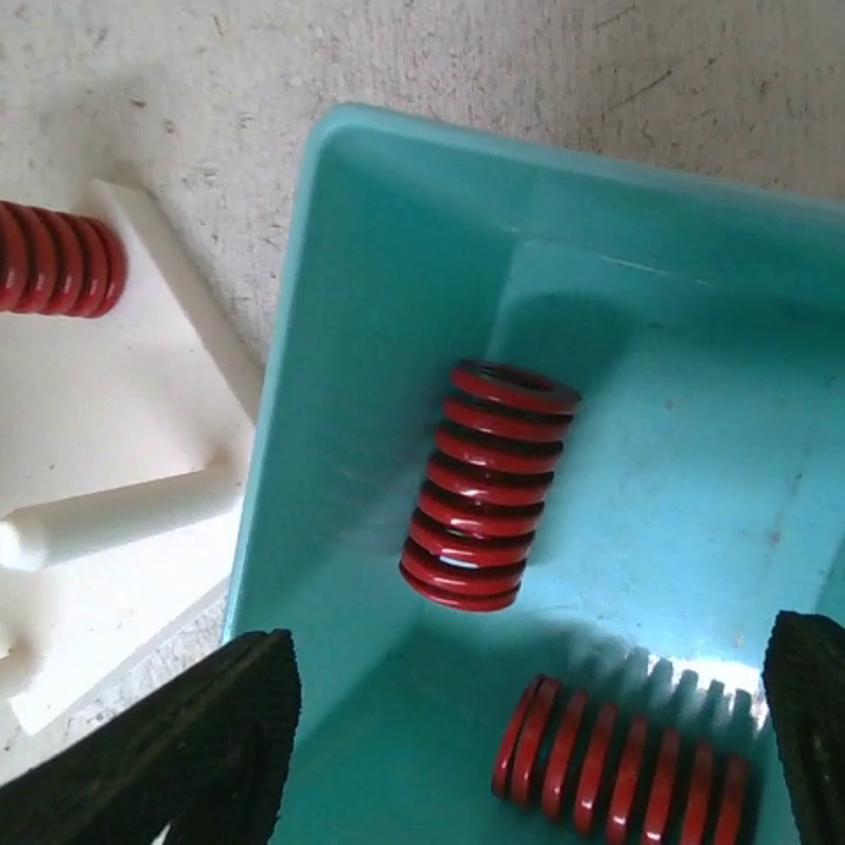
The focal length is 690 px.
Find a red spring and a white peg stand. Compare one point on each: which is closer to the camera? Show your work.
Red spring: pixel (490, 474), depth ≈ 14.3 cm
White peg stand: pixel (106, 430), depth ≈ 21.0 cm
Depths: 14.3 < 21.0
Closer: red spring
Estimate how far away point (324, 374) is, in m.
0.120
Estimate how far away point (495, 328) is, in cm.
16.8
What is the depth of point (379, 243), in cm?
12.1
